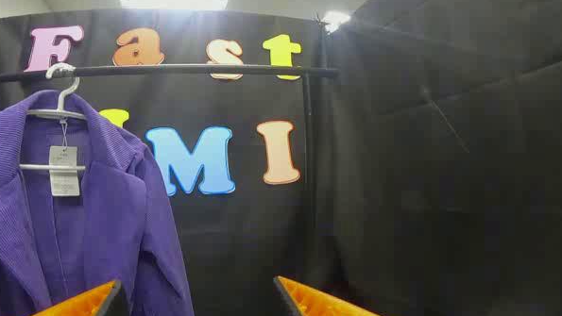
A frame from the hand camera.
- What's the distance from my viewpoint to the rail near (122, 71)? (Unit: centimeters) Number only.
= 41.7
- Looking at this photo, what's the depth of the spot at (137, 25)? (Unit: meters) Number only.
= 1.122
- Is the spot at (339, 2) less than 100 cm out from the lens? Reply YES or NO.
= NO
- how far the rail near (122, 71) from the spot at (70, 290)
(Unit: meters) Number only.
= 0.447
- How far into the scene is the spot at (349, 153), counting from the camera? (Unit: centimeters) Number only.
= 119.4
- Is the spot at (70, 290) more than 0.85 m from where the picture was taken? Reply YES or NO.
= NO
